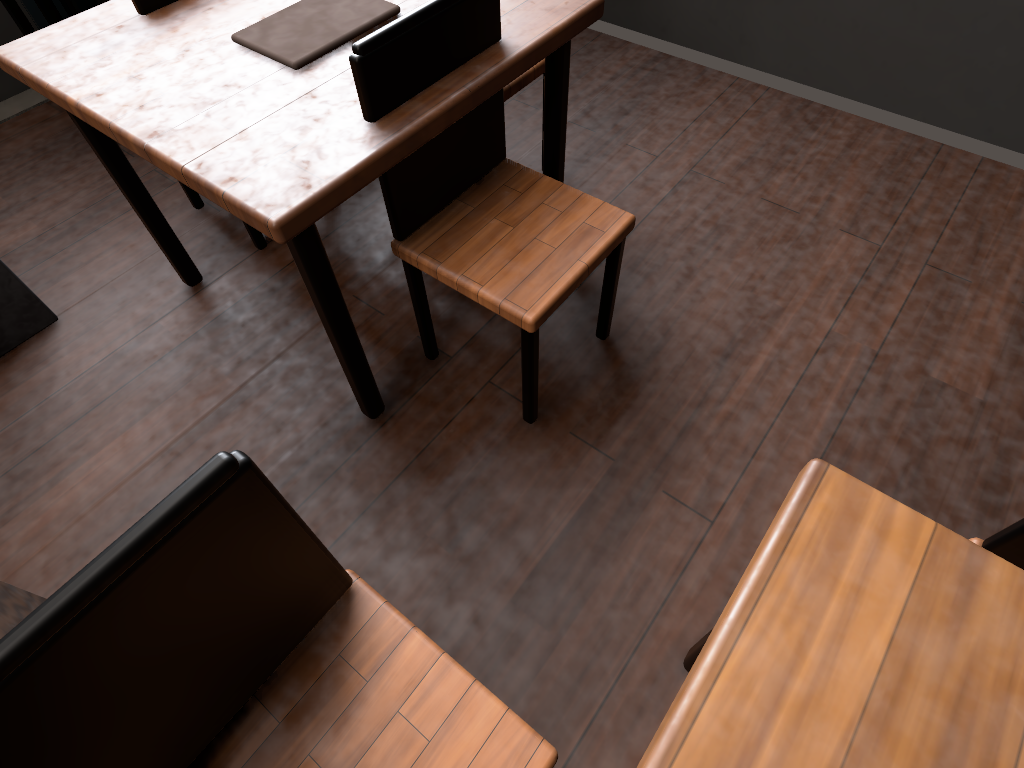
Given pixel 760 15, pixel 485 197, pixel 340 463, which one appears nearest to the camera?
pixel 485 197

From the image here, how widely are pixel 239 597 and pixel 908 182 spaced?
8.108 feet

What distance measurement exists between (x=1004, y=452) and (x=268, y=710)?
177.0cm

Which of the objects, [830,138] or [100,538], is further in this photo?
[830,138]

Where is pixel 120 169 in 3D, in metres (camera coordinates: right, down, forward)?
(-1.039, -0.570, 1.568)

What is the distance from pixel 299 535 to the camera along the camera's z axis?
721 millimetres

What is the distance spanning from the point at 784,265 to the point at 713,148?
648 mm

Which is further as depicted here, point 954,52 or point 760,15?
point 760,15

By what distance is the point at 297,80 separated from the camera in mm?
1212

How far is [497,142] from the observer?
1.463 meters

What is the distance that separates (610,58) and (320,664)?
2722 mm

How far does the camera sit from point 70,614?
497mm

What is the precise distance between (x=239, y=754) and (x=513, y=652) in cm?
61.2

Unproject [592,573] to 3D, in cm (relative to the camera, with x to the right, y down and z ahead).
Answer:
(18.7, 44.0, 137.0)

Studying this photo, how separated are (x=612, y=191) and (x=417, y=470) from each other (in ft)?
4.164

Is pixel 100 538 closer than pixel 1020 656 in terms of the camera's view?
No

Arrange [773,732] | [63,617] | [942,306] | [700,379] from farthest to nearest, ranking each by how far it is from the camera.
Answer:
[942,306] > [700,379] > [773,732] > [63,617]

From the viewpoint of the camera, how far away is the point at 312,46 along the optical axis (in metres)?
1.254

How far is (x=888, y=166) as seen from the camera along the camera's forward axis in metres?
2.188

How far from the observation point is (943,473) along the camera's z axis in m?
1.488

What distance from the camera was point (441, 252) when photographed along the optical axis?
134.4cm

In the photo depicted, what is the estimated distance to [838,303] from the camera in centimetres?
181.7

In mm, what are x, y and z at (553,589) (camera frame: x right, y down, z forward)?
(95, 471, 1352)
